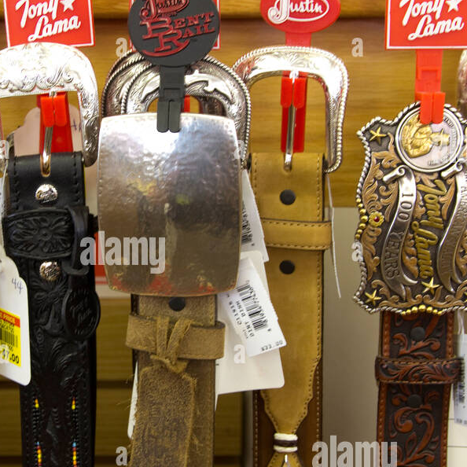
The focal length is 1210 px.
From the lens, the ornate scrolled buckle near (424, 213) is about 63 centimetres away.
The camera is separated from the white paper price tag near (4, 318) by 65 centimetres.
